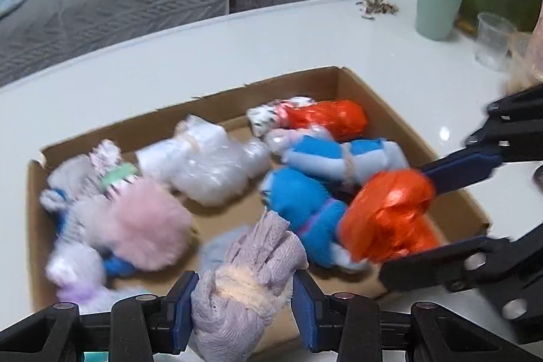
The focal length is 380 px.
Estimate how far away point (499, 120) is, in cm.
15.9
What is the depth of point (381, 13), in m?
0.557
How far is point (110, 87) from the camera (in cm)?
43.0
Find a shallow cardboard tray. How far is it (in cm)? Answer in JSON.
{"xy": [458, 217], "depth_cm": 26.9}
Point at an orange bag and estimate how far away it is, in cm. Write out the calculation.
Position in the image: (343, 119)
Endpoints: (285, 125), (367, 118)
Apparent size = sqrt((367 - 285)^2 + (125 - 118)^2) = 82 px
True size: about 8.0 cm
Depth = focal length * true size / apparent size = 380 * 8.0 / 82 = 37.1 cm
